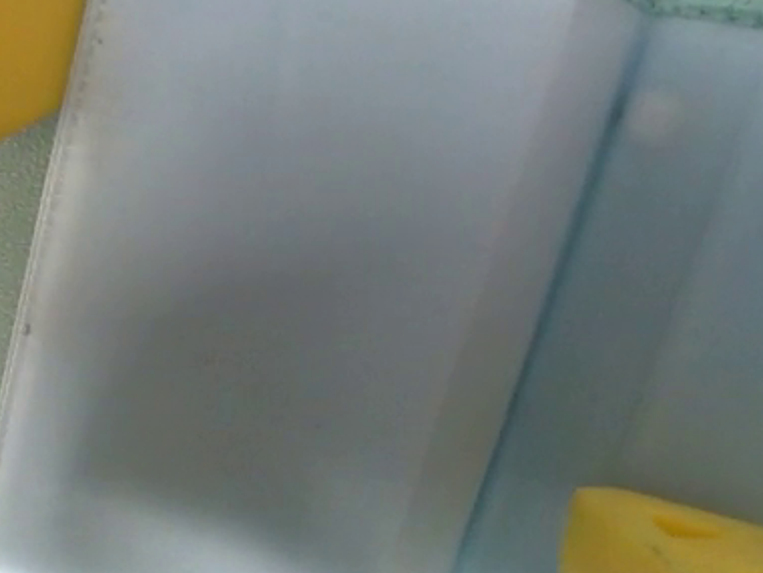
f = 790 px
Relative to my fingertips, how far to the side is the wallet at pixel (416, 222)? 1.7 cm right
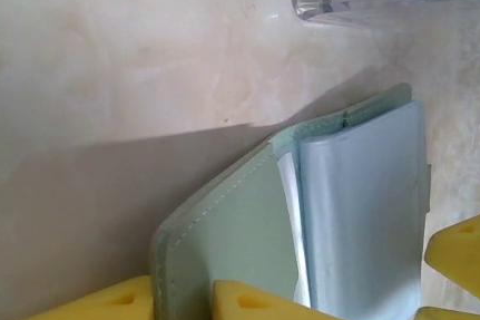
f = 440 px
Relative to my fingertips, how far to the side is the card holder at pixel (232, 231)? 1.0 cm right
